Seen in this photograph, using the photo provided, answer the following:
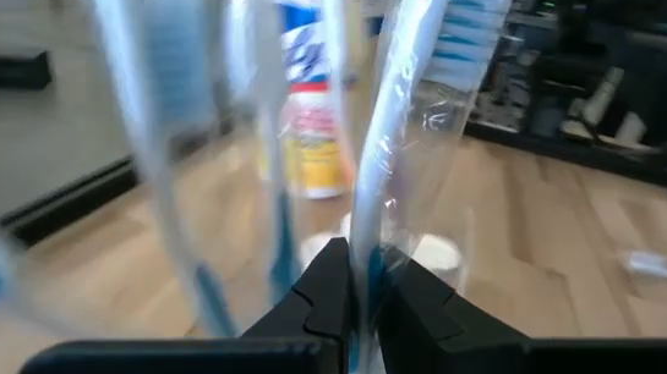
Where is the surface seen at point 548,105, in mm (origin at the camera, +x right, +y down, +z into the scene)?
(287, -109, 533)

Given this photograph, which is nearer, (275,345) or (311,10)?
(275,345)

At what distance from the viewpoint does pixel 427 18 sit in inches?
2.88

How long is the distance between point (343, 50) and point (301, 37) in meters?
0.033

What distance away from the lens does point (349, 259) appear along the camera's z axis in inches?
3.59

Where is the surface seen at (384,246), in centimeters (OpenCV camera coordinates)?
(1.2, 1.3, 9.0)

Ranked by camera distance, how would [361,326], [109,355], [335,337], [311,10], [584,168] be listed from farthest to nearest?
[584,168]
[311,10]
[361,326]
[335,337]
[109,355]

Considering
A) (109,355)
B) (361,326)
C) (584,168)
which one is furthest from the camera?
(584,168)

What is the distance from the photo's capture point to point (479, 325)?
0.062m

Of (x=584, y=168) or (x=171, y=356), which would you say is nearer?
(x=171, y=356)

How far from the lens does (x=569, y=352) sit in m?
0.035

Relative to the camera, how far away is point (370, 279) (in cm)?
9.0

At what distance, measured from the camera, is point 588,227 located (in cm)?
42.9

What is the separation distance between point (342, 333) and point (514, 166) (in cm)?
54.6

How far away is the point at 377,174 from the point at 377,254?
19 mm

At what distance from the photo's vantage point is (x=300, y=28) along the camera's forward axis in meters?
0.295

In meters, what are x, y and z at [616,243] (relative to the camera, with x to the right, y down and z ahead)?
(0.290, 0.058, 0.409)

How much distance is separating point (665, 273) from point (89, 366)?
1.560ft

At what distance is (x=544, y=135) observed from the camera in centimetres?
56.2

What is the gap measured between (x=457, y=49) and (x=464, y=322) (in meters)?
0.051

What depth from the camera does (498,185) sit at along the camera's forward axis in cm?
49.0

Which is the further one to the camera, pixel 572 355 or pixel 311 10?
pixel 311 10

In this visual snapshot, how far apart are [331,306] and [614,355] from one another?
0.042m
